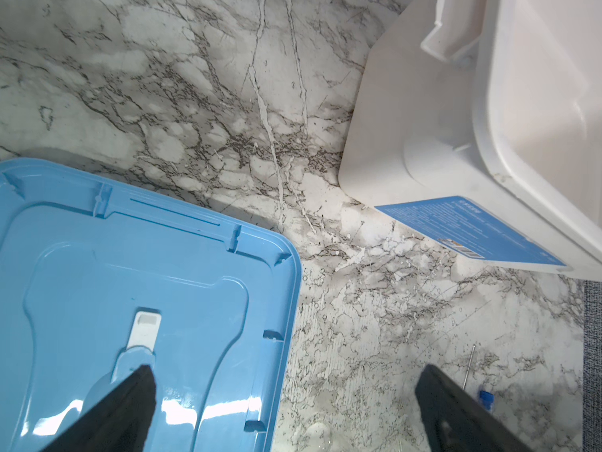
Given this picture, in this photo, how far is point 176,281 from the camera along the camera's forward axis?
0.707 ft

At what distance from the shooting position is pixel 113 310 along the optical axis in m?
0.193

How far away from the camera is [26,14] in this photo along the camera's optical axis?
184 millimetres

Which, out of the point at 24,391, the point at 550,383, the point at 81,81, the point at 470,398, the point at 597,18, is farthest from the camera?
the point at 550,383

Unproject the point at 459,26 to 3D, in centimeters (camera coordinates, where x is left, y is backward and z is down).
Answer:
(-9.4, -16.8, -11.2)

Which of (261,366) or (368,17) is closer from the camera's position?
(261,366)

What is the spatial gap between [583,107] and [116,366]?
0.566 m

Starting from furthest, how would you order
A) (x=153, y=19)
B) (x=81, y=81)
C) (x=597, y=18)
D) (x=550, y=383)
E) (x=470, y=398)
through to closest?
(x=550, y=383) > (x=597, y=18) > (x=153, y=19) > (x=81, y=81) > (x=470, y=398)

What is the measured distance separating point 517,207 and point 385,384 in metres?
0.230

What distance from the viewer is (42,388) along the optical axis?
17.1 cm

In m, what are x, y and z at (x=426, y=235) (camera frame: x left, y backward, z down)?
(-0.154, -0.342, 0.011)

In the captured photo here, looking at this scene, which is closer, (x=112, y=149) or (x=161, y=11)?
(x=112, y=149)

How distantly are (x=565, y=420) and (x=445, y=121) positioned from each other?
66.3 centimetres

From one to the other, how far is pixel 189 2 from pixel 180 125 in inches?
4.28

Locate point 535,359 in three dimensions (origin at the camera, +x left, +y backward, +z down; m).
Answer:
(-0.402, -0.484, 0.215)

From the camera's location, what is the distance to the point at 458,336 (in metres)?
0.390

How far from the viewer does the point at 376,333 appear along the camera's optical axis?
32.0cm

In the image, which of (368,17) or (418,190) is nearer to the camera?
(418,190)

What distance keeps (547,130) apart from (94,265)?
0.549 meters

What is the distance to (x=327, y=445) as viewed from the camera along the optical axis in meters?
0.280

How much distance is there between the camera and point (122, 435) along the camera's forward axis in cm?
7.4

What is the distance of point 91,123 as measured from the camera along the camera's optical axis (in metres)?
0.199
